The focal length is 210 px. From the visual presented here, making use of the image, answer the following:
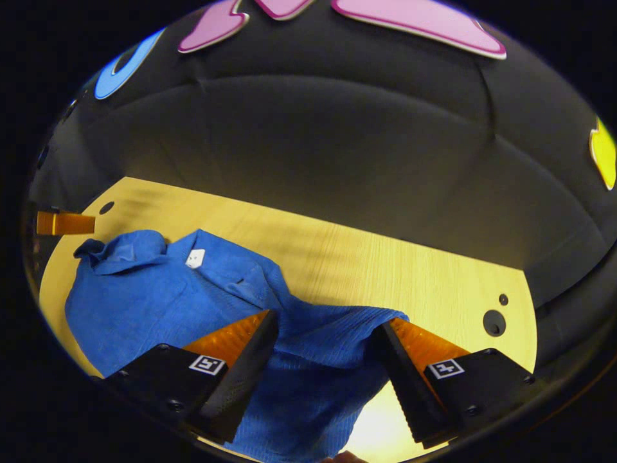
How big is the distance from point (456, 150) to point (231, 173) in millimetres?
323

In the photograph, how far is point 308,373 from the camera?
145 mm

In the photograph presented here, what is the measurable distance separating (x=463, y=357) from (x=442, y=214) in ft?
0.842

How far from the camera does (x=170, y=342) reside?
0.163 metres

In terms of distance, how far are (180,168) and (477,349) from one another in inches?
23.66

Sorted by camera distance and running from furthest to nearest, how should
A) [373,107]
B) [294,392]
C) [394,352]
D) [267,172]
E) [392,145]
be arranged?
[267,172], [392,145], [373,107], [294,392], [394,352]

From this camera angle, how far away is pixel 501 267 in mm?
287

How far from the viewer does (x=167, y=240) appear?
300 mm

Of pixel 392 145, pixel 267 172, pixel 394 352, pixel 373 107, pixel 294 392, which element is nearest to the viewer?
pixel 394 352

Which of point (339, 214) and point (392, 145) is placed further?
point (339, 214)

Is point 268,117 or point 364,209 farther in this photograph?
point 364,209

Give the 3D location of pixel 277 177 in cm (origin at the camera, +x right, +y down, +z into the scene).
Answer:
(-4.6, -9.0, 29.6)

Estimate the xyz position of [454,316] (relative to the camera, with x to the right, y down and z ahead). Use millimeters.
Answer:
(207, 140, 220)

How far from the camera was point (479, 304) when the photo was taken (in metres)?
0.230

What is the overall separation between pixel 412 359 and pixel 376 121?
23.2cm

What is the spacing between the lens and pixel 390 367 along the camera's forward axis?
3.42 inches

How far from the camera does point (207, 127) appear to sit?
0.237 metres

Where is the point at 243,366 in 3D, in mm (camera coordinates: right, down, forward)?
(-33, 72, 75)

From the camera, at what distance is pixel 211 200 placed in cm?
37.0

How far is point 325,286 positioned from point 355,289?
0.130ft

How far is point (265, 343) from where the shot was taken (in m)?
0.112

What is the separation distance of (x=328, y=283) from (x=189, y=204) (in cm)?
31.7

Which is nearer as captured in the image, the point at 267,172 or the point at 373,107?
the point at 373,107
